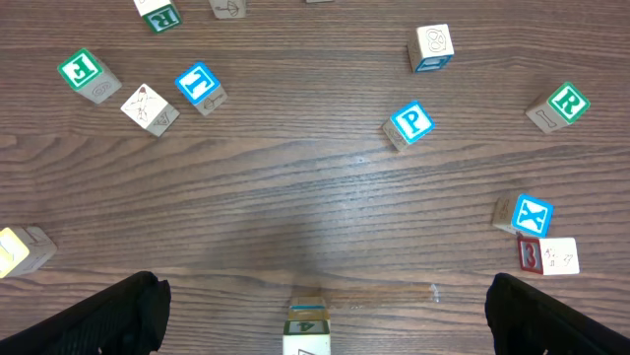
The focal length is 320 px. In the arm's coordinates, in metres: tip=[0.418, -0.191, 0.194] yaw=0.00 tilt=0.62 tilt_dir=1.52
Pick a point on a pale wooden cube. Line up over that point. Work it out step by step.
Pale wooden cube: at (148, 108)
Spot straight below the gripper: (305, 250)
Error right in the image ~ -0.139 m
Error up in the image ~ 0.119 m
Image right, in the arm's axes = (cos(yaw), sin(yaw)) = (cos(0.00), sin(0.00)) = (1.000, 0.000)
Image up, in the arm's axes = (-sin(yaw), cos(yaw)) = (0.000, 1.000)
Move = error right * image right + error up * image up = -0.139 * (1.000, 0.000) + 0.119 * (0.000, 1.000) = (-0.139, 0.119) m
Target = tip + move = (0.418, -0.191) + (-0.139, 0.119) = (0.279, -0.072) m
Length of the move = sqrt((-0.139)**2 + 0.119**2) = 0.183 m
Lined up before the move (within 0.02 m)? 0.183 >= 0.02, so no
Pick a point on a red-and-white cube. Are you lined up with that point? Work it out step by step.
Red-and-white cube: at (547, 255)
Spot straight below the gripper: (305, 250)
Error right in the image ~ 0.201 m
Error up in the image ~ 0.000 m
Image right, in the arm's axes = (cos(yaw), sin(yaw)) = (cos(0.00), sin(0.00)) = (1.000, 0.000)
Image up, in the arm's axes = (-sin(yaw), cos(yaw)) = (0.000, 1.000)
Move = error right * image right + error up * image up = 0.201 * (1.000, 0.000) + 0.000 * (0.000, 1.000) = (0.201, 0.000) m
Target = tip + move = (0.418, -0.191) + (0.201, 0.000) = (0.619, -0.191) m
Length of the move = sqrt(0.201**2 + 0.000**2) = 0.201 m
Lined up (within 0.02 m)? 0.201 >= 0.02, so no
